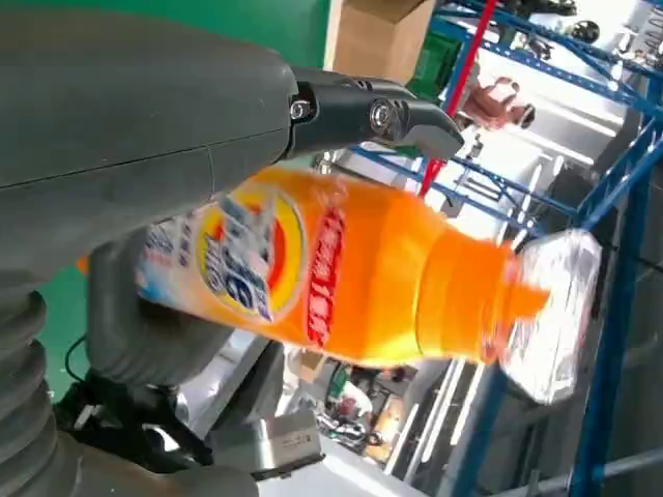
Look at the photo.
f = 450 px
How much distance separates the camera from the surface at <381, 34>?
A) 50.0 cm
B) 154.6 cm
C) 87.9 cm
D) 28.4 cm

C

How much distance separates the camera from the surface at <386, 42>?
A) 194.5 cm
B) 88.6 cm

B

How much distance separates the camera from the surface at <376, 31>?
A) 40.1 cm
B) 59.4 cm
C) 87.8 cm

C

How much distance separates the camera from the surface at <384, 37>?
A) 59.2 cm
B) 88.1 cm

B

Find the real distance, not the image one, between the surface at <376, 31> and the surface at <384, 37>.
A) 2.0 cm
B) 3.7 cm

A

